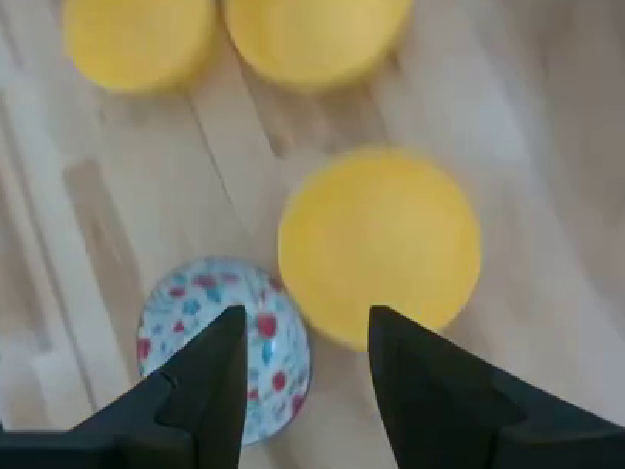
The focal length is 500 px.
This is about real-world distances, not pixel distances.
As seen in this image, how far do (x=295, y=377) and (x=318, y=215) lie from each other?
10.4 centimetres

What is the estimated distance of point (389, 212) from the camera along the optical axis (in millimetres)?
343

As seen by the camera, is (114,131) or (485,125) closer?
(485,125)

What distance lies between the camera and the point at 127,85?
342mm

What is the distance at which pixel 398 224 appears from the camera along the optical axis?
1.123ft

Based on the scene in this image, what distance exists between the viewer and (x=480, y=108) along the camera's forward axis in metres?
0.338

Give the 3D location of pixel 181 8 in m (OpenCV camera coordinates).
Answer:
(-0.101, -0.174, 0.378)

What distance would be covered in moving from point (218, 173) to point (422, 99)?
0.503 ft

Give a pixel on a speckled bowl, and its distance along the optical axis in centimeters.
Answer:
(202,306), 32.9 centimeters

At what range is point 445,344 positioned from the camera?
3.44 inches

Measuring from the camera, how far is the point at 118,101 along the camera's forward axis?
394 mm

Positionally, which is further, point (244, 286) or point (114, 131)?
point (114, 131)

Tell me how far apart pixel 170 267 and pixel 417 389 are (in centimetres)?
32.6

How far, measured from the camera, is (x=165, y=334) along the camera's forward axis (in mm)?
333

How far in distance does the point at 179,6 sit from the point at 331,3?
0.118 metres

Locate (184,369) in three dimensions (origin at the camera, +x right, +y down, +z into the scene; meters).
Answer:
(-0.019, 0.020, 0.074)

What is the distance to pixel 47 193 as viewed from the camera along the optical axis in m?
0.407

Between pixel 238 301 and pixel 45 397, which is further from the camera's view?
pixel 45 397
